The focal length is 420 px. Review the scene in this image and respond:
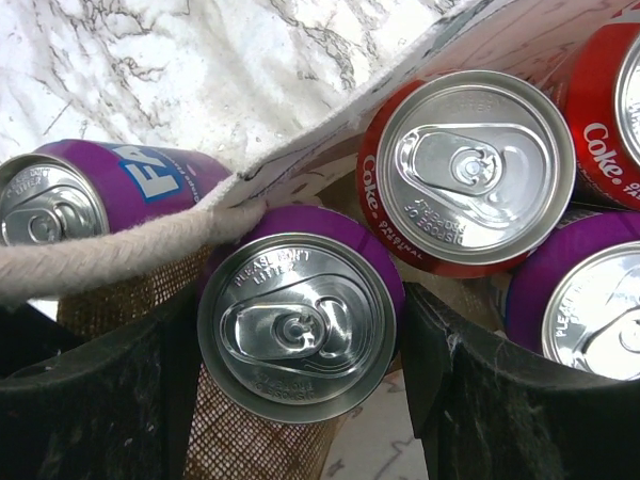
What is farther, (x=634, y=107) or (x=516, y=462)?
(x=634, y=107)

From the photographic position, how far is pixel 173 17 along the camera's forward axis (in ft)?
0.81

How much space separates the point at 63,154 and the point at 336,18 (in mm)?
157

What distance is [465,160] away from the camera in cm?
11.9

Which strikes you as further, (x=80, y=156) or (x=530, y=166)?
(x=80, y=156)

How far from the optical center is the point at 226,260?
0.11m

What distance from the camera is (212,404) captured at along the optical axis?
5.76 inches

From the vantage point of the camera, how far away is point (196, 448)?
0.435 ft

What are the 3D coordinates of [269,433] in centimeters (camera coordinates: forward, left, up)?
(16.3, 2.0, -7.5)

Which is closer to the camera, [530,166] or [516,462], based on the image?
[516,462]

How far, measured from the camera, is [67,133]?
10.73 inches

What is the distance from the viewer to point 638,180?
11.3 centimetres

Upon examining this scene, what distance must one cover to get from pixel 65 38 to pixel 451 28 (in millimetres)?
261

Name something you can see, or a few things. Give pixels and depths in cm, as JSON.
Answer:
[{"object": "red Coke can", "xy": [465, 172], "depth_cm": 11.9}, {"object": "upright purple beverage can", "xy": [297, 326], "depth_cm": 11.5}, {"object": "cream handle", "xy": [97, 257], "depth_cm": 6.6}]

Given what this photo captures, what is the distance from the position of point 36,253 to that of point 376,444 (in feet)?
0.81

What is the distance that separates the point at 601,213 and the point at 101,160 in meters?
0.17

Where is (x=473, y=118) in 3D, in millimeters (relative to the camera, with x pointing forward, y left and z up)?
(118, -43, 34)

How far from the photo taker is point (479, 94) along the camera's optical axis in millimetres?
118
